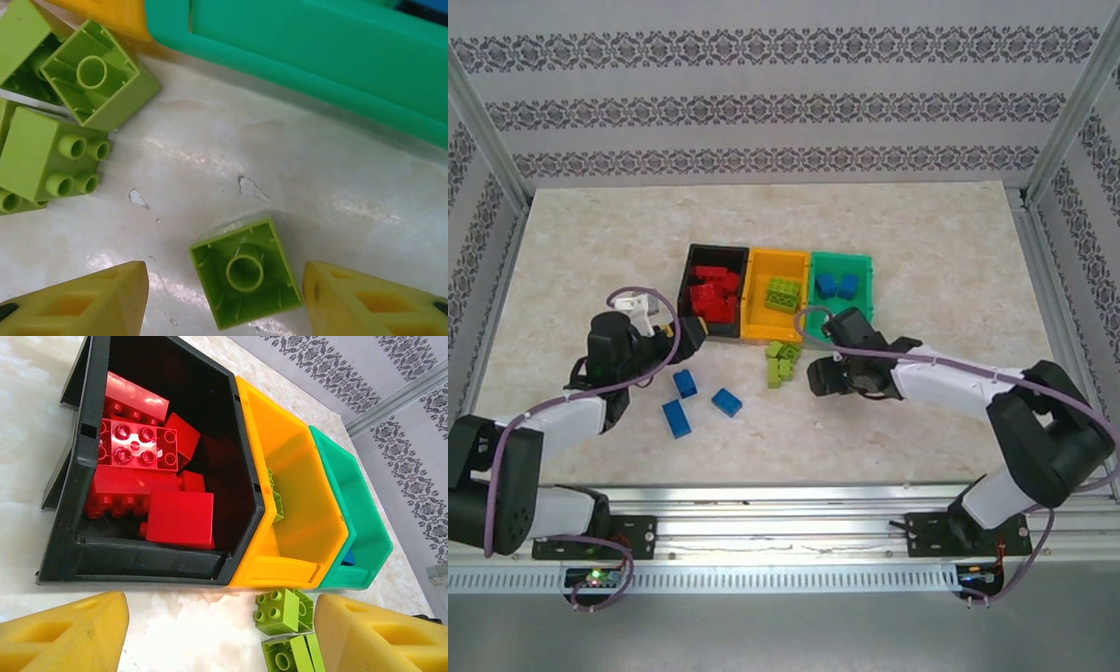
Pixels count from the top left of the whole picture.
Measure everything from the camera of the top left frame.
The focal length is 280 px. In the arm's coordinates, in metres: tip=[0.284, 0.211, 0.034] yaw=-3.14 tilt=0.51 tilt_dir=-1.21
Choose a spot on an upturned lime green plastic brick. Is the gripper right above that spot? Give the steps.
Upturned lime green plastic brick: pixel (245, 277)
Going straight down, the gripper lands at: (229, 268)
Gap right in the picture ≈ 0.006 m
Gap up in the picture ≈ -0.004 m
Picture right, in the arm's axes = (cos(yaw), sin(yaw)) = (cos(-3.14), sin(-3.14)) = (-1.000, -0.002)
Picture up, in the arm's axes = (-sin(yaw), cos(yaw)) = (0.002, -1.000)
Move = gap right * picture right + gap up * picture up = 0.006 * (-1.000, -0.002) + (-0.004) * (0.002, -1.000) = (-0.006, 0.004) m
Target = tip + move = (0.284, 0.211) + (-0.006, 0.004) = (0.278, 0.215) m
Length of the move = sqrt((-0.006)^2 + 0.004^2) = 0.007 m
Lined up (within 0.02 m)? 0.007 < 0.02, so yes
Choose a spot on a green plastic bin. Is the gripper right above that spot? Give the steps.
Green plastic bin: pixel (316, 42)
Going straight down, the gripper lands at: (229, 268)
Gap right in the picture ≈ 0.028 m
Gap up in the picture ≈ 0.069 m
Picture right, in the arm's axes = (cos(yaw), sin(yaw)) = (cos(-3.14), sin(-3.14)) = (-1.000, -0.002)
Picture up, in the arm's axes = (-sin(yaw), cos(yaw)) = (0.002, -1.000)
Move = gap right * picture right + gap up * picture up = 0.028 * (-1.000, -0.002) + 0.069 * (0.002, -1.000) = (-0.028, -0.069) m
Target = tip + move = (0.284, 0.211) + (-0.028, -0.069) = (0.256, 0.142) m
Length of the move = sqrt((-0.028)^2 + (-0.069)^2) = 0.074 m
Lined up (within 0.02 m)? 0.074 >= 0.02, so no
